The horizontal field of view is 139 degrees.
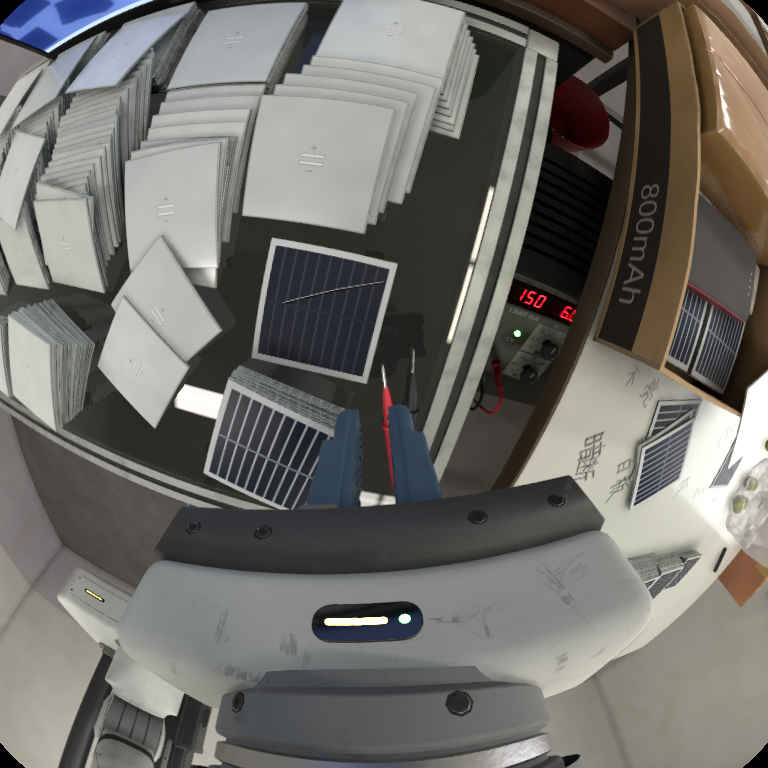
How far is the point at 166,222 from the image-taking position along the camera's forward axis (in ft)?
0.493

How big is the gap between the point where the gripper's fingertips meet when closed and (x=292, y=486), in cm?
8.2

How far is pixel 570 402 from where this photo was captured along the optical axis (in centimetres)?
19.0

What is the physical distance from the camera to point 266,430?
0.183 meters

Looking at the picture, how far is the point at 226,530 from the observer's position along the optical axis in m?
0.066

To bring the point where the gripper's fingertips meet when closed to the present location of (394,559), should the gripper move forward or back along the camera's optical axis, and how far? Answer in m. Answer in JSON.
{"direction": "back", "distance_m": 0.105}

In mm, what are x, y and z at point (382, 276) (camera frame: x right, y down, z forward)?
(-1, -65, 184)

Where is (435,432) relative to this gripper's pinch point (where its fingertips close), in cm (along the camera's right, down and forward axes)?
(4.2, 1.4, 6.2)

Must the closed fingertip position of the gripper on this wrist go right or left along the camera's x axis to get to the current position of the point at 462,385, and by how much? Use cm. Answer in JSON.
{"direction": "right", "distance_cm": 5.9}

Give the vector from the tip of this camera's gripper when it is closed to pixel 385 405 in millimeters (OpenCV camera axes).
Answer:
(6, -7, 45)

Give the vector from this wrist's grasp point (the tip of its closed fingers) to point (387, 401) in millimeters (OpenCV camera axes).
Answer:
(7, -9, 44)

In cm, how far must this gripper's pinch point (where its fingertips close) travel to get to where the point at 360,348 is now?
5.8

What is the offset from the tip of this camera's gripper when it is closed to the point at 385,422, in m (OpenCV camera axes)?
(0.006, 0.005, 0.050)

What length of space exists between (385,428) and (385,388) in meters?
0.028

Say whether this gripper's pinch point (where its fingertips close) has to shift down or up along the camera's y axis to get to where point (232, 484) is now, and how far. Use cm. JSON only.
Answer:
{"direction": "down", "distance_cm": 5.0}

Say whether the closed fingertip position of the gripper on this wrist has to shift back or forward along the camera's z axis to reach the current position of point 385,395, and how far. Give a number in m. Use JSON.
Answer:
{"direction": "forward", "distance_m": 0.043}

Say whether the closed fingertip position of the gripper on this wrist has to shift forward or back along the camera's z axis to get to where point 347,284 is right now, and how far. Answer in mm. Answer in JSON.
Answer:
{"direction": "forward", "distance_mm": 23}

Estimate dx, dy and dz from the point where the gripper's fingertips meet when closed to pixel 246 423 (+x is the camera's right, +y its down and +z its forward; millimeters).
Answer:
(-79, 3, 18)
